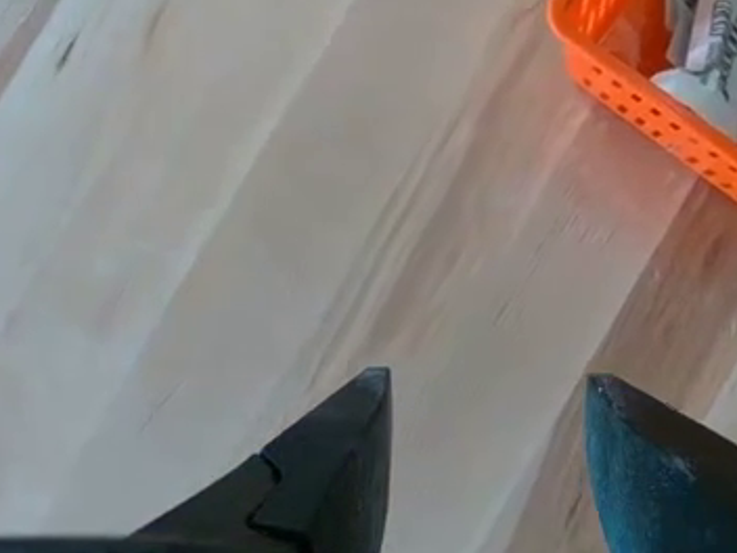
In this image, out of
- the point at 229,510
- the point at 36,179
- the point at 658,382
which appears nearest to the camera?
the point at 229,510

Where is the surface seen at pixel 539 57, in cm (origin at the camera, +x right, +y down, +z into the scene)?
(6.1, -7.7, 23.6)

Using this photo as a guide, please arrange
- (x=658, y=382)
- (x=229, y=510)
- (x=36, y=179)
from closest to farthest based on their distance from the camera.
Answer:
(x=229, y=510) → (x=658, y=382) → (x=36, y=179)

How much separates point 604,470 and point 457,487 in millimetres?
141

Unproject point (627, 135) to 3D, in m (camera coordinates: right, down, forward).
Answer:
(0.091, -0.050, 0.231)

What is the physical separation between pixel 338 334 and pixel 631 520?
0.158 meters

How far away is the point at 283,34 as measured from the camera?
24.4cm

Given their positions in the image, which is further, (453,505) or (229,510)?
(453,505)

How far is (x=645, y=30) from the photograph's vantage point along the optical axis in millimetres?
229

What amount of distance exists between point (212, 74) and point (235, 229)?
0.055 m

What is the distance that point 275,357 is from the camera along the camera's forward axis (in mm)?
239

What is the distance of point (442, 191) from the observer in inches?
9.31

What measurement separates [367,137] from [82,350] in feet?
0.405

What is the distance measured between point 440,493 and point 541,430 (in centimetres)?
4.1

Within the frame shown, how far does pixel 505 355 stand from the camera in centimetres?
23.1

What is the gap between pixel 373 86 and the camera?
0.241 m

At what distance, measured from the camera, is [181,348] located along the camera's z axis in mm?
241

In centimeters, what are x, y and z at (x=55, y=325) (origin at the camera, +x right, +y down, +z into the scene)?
(-10.8, 1.7, 24.6)

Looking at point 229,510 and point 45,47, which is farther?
point 45,47

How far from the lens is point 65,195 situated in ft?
0.813

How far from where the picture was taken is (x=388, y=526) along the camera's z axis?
0.232 meters

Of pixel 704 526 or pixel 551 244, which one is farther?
pixel 551 244

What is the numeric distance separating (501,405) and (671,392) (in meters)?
0.059
